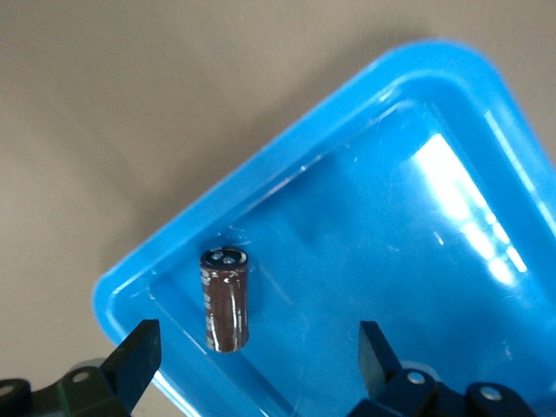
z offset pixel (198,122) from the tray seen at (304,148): 4 centimetres
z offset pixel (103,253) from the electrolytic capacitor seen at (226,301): 4 centimetres
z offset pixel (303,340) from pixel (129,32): 5 centimetres
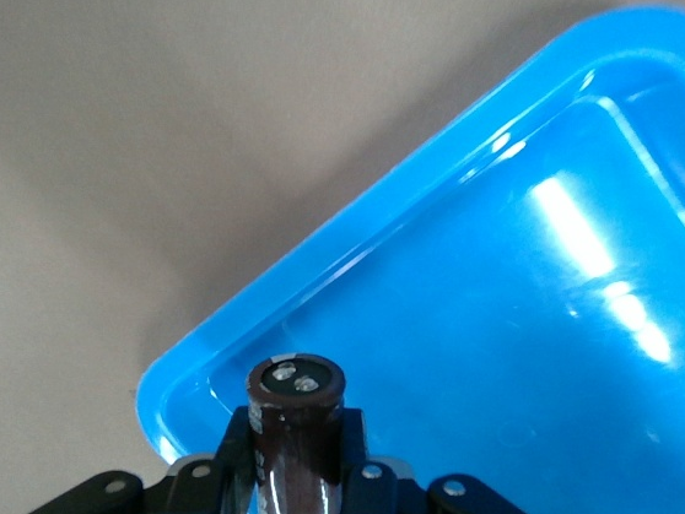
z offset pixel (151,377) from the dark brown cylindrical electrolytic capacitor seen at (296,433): 7 centimetres
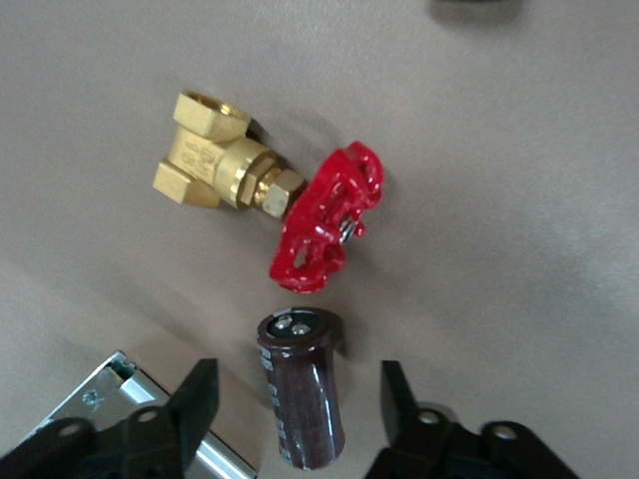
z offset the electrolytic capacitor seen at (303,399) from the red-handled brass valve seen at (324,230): 4 centimetres
